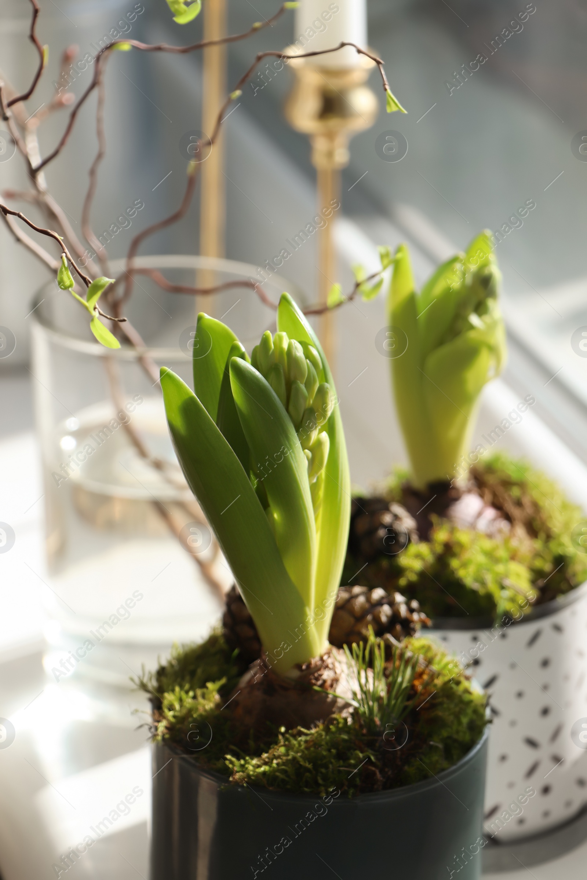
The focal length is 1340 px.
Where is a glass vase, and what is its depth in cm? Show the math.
Pixel: (128, 474)
Opposite edges: (103, 685), (156, 256)
Size in the image = √((156 − 103)² + (685 − 256)²) = 432 px
Actual size ≈ 19.3 cm
Depth = focal length × actual size / size in the image = 1340 × 19.3 / 432 = 59.9 cm
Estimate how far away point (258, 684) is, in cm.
44.6
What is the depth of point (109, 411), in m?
0.626
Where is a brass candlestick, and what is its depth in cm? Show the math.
Pixel: (330, 154)
Opposite edges: (330, 69), (330, 363)
Size in the image = 363 − 69 = 294 px
Actual size ≈ 15.7 cm
Depth = focal length × actual size / size in the image = 1340 × 15.7 / 294 = 71.6 cm
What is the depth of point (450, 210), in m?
0.957
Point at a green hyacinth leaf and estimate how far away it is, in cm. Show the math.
Pixel: (332, 478)
Opposite edges: (285, 293), (327, 636)
Size in the image = √((327 − 285)² + (636 − 293)²) = 346 px
Actual size ≈ 11.3 cm
Depth = focal length × actual size / size in the image = 1340 × 11.3 / 346 = 43.8 cm
